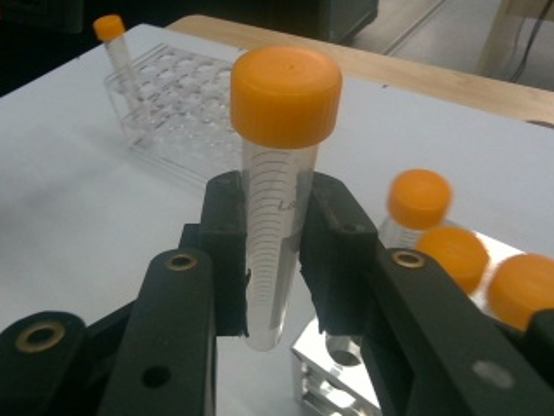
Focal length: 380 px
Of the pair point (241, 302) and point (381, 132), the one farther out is point (381, 132).
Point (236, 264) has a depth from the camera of 0.077 metres.
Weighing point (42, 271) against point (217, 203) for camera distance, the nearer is point (217, 203).
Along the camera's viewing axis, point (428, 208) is 0.132 metres out.
